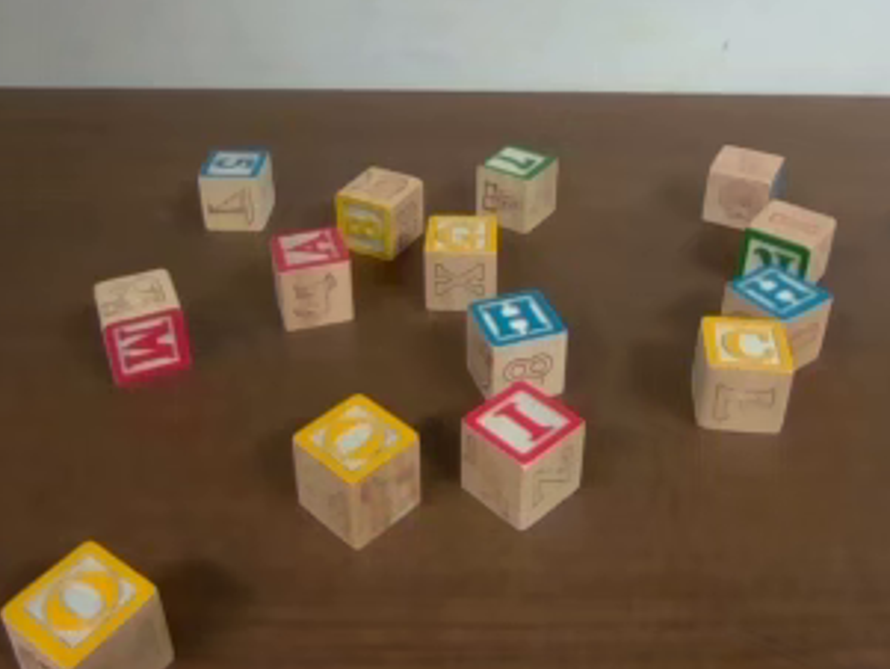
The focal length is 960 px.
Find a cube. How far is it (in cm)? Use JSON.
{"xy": [527, 433], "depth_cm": 31.2}
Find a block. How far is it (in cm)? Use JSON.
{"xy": [87, 626], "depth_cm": 24.9}
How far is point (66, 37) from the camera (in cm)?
63.8
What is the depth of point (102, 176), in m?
0.540
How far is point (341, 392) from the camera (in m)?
0.377
